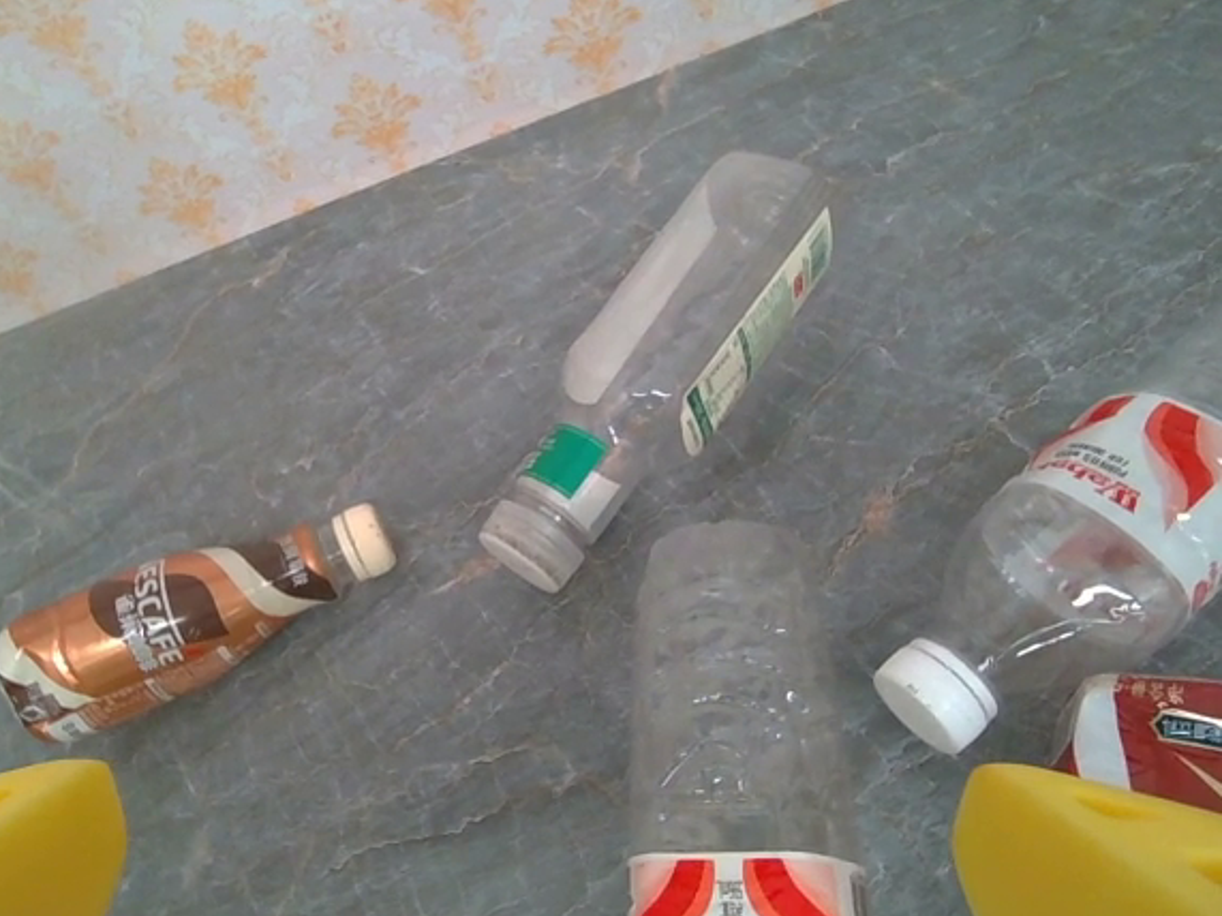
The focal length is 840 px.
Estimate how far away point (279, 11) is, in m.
0.475
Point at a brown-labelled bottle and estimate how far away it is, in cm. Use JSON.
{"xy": [97, 660], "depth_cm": 33.6}
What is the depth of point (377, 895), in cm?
30.7
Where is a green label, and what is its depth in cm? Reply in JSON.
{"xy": [572, 452], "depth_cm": 32.9}
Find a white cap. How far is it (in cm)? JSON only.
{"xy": [929, 688], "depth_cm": 24.4}
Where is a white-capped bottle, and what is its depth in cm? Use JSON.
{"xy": [662, 362], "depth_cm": 32.7}
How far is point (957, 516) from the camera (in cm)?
31.9
